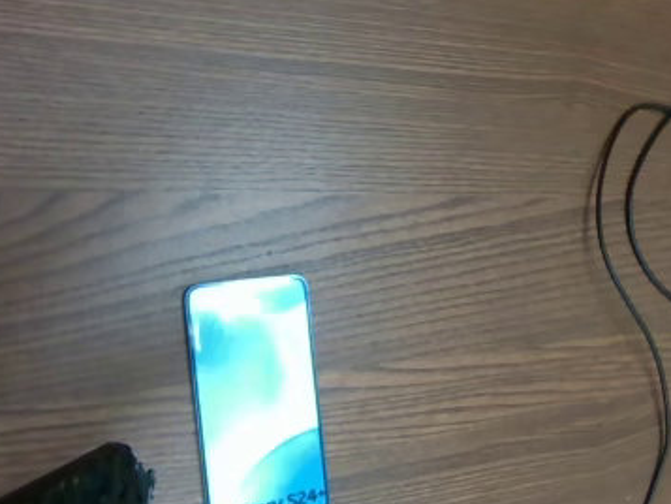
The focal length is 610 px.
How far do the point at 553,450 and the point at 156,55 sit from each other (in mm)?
406

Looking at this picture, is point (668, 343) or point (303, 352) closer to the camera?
point (303, 352)

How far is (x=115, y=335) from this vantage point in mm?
385

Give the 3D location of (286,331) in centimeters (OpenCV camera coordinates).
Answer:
(-3.0, 5.2, 40.4)

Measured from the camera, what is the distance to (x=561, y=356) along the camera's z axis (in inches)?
18.81

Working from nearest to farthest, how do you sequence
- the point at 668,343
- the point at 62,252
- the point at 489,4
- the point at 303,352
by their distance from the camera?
the point at 62,252, the point at 303,352, the point at 489,4, the point at 668,343

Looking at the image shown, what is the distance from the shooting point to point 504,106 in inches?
18.71

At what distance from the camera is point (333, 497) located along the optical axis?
41.7cm

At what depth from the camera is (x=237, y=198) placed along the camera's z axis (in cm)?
41.0

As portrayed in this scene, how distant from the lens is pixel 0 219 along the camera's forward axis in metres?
0.372

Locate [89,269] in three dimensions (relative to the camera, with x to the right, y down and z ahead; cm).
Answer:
(-14.0, 1.1, 38.3)

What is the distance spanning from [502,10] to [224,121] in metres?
0.243

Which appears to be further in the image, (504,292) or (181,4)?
(504,292)

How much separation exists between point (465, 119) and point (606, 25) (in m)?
0.178

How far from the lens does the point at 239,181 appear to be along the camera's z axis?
16.20 inches

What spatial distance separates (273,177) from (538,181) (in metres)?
0.214

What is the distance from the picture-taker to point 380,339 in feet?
1.421

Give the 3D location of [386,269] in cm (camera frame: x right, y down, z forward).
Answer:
(3.7, 1.3, 43.7)

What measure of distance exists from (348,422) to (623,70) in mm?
386

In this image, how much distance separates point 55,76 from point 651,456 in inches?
21.06

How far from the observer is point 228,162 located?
41.0 cm

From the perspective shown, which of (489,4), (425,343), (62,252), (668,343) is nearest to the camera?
(62,252)

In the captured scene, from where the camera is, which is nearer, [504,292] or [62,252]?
[62,252]
